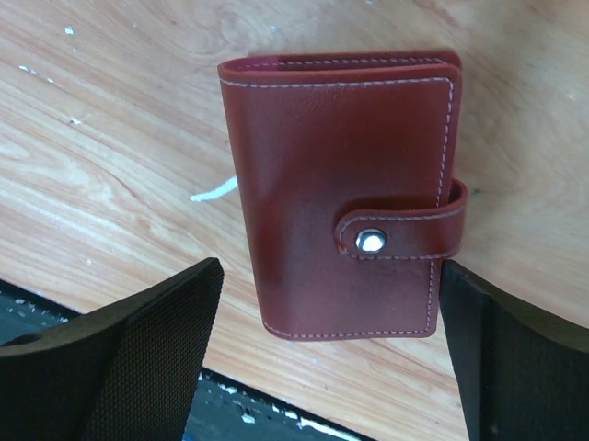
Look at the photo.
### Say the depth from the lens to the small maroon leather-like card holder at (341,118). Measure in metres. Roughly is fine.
0.11

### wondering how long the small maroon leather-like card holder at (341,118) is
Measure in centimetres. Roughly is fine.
10

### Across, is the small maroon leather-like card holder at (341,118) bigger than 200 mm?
No

